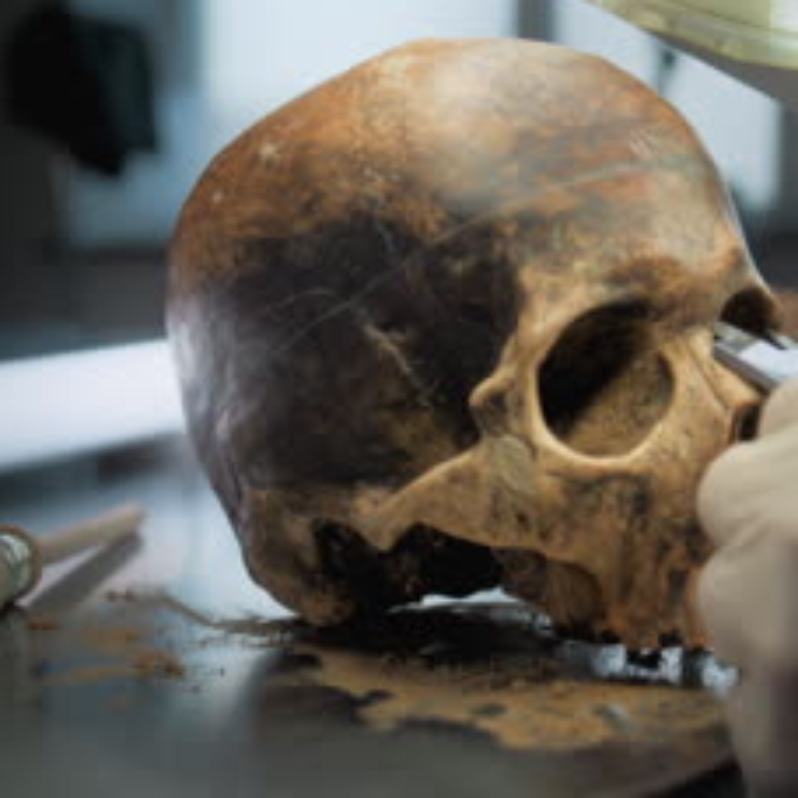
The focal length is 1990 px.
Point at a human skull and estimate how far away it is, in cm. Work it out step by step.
Pixel: (463, 341)
Opposite edges: (330, 82), (631, 642)
Size in the image = sqrt((631 - 330)^2 + (642 - 82)^2) = 636 px
Actual size ≈ 17.9 cm
Depth = focal length * actual size / size in the image = 1990 * 17.9 / 636 = 56.0 cm
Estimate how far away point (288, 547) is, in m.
0.584
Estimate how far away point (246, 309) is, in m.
0.574
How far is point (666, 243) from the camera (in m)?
0.552
